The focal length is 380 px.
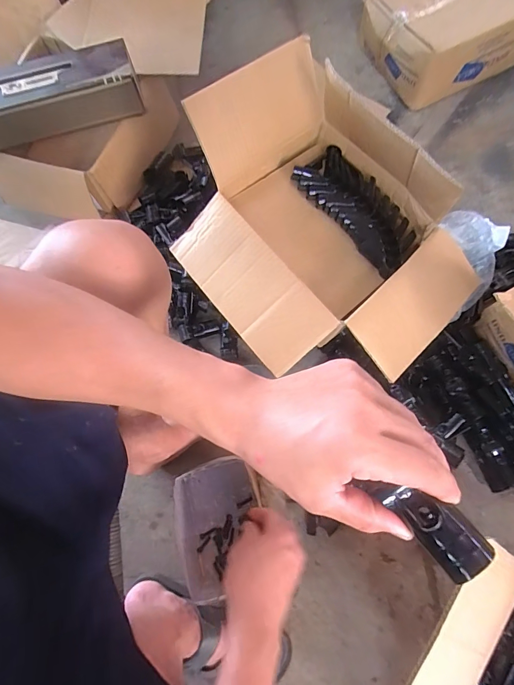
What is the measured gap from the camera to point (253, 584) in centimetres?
36.9

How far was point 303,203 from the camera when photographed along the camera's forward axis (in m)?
0.719

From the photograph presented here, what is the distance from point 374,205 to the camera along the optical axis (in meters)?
0.703

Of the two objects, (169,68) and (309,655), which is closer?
(309,655)

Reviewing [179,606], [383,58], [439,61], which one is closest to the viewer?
[179,606]

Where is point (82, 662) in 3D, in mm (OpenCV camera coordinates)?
(-179, 328, 388)

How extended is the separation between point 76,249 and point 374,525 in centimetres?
31.0

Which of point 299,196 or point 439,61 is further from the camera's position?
point 439,61

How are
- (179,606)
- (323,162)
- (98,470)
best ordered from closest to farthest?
(98,470) < (179,606) < (323,162)

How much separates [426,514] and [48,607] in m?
0.395

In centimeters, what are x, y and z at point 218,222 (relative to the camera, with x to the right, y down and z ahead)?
(-6.5, -20.3, 63.9)

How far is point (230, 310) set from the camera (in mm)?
643

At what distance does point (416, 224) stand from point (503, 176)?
37.5cm

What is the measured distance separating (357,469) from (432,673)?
0.439 m

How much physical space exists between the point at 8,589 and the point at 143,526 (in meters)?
0.359

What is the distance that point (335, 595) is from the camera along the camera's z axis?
25.36 inches

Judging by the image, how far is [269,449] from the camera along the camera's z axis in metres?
0.237

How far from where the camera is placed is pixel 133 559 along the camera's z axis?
0.680 m

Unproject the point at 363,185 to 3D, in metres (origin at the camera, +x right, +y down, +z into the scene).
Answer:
(0.205, -0.301, 0.727)

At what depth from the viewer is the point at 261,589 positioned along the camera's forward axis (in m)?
0.365

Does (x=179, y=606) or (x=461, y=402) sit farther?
(x=461, y=402)

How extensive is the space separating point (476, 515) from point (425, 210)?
0.543m

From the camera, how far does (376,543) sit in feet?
2.223
